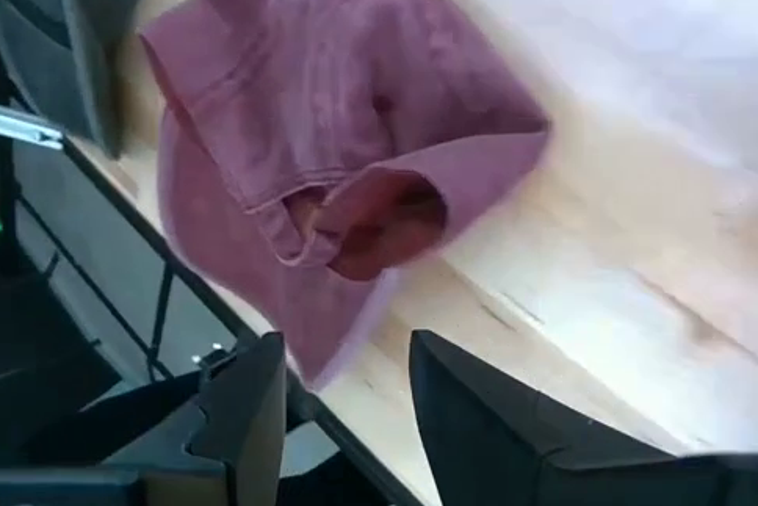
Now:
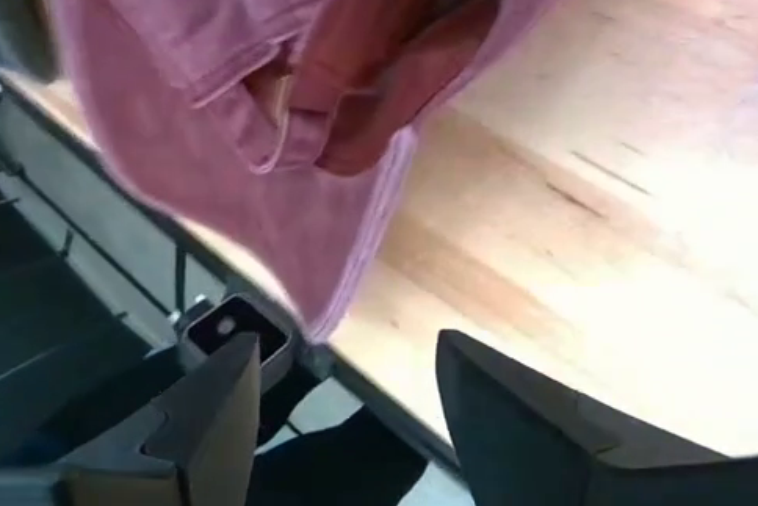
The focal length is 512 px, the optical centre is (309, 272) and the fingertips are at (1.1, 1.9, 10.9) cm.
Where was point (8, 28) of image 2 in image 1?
[102, 118]
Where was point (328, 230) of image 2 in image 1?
[332, 313]
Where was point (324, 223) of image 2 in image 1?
[329, 307]
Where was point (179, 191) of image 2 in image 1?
[217, 265]
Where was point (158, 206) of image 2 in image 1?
[198, 272]
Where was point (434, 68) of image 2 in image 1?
[415, 233]
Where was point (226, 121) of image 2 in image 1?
[266, 224]
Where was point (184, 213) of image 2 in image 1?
[217, 281]
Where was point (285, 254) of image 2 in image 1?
[293, 323]
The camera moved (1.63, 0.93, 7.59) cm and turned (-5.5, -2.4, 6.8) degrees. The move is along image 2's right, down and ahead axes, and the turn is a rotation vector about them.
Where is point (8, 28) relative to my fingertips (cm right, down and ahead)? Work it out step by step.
In image 1: (102, 118)
Lens distortion: small
With the camera's turn undone = (102, 118) rotated by (5.5, 2.4, -6.8) degrees = (101, 91)
Parallax in x = 101 − 8 = 93 px
Pixels from centre = 101 − 309 = -208 px
Depth = (focal length × move right − pixels from centre × move ahead) / parallax = (512 × 1.63 − (-208) × 7.59) / 93 = (834.56 − (-1578.72)) / 93 = 2413.28 / 93 = 25.9 cm
Right of the camera ≈ -15.4 cm
Down from the camera ≈ -12.6 cm
From the fingertips = (right, down, depth) − fingertips = (-15.4, -12.6, 25.9) − (1.1, 1.9, 10.9) = (-16.5, -14.5, 15.0) cm
Is that point where the fingertips would close? no
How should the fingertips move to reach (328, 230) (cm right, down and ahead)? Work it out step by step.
In image 1: (332, 313)
Lens distortion: small
With the camera's turn undone = (332, 313) rotated by (5.5, 2.4, -6.8) degrees = (355, 260)
Parallax in y = 260 − 230 = 30 px
Pixels from centre = 260 − 272 = -12 px
Depth = (focal length × move down − pixels from centre × move ahead) / parallax = (512 × 0.93 − (-12) × 7.59) / 30 = (476.16 − (-91.08)) / 30 = 567.24 / 30 = 18.9 cm
Right of the camera = (x − centre x) × depth / focal length = (328 − 309) × 18.9 / 512 = 0.7 cm
Down from the camera = (y − centre y) × depth / focal length = (230 − 272) × 18.9 / 512 = -1.6 cm
From the fingertips = (right, down, depth) − fingertips = (0.7, -1.6, 18.9) − (1.1, 1.9, 10.9) = (-0.4, -3.5, 8.0) cm
Is that point where the fingertips would close? no
